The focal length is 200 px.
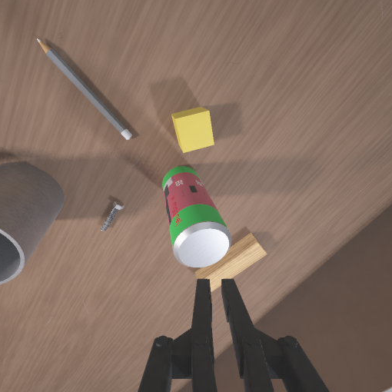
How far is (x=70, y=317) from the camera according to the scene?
37.0 cm

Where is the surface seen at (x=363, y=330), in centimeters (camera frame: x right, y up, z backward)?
(37.4, -30.2, -42.6)

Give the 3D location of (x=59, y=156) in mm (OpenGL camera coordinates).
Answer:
(-159, 46, -232)

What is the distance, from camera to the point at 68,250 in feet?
0.97

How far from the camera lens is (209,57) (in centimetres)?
21.6

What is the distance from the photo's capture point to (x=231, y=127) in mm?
259

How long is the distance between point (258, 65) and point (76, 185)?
0.863ft

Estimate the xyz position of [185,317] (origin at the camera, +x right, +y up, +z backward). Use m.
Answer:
(-0.024, -0.285, -0.456)

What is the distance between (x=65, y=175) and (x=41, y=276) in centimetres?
18.5

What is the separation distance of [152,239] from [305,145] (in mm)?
281

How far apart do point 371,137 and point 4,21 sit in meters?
0.47

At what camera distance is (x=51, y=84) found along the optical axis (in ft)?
0.65

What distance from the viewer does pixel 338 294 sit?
490 mm

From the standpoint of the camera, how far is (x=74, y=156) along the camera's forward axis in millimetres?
236

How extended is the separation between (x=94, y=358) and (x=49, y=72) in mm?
576

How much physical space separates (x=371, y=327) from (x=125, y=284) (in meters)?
0.53

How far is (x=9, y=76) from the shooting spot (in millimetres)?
190

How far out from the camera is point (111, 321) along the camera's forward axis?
0.40m
